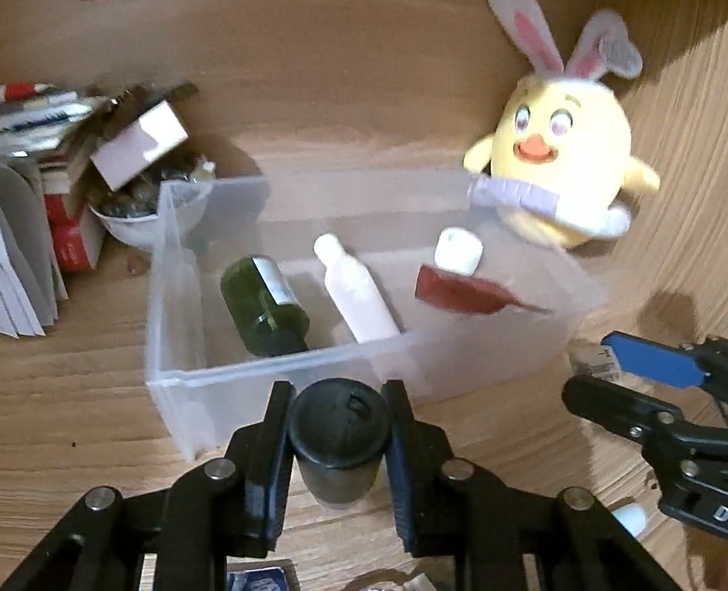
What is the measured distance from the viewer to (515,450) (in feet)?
0.73

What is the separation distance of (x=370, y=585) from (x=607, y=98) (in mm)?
423

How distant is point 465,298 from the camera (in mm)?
274

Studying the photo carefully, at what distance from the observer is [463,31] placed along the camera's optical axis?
0.33 m

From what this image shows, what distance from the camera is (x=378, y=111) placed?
370 millimetres

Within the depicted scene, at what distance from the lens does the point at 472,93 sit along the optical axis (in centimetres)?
38.6

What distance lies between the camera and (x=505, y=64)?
14.54 inches

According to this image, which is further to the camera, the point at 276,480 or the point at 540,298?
the point at 540,298

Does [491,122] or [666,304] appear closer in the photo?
[666,304]

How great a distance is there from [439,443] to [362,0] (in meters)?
0.35

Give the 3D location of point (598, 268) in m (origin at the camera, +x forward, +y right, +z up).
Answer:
(0.387, 0.259, 0.029)

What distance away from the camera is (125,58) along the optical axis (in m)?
0.25

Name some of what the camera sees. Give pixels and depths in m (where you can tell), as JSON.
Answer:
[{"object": "white tape roll", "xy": [458, 253], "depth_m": 0.317}, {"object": "dark red pouch", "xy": [461, 291], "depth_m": 0.273}, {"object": "pale pink bottle", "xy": [358, 291], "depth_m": 0.278}, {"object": "black cap", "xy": [338, 439], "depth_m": 0.098}, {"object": "clear plastic bin", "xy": [183, 288]}, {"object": "green glass bottle", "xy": [264, 304]}]

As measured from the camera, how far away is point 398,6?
0.30m

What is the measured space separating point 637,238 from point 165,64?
495mm

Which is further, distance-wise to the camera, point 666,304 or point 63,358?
point 666,304

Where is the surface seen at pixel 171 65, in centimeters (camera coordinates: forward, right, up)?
(27.0, -16.0, 19.5)

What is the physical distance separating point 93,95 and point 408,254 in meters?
0.31
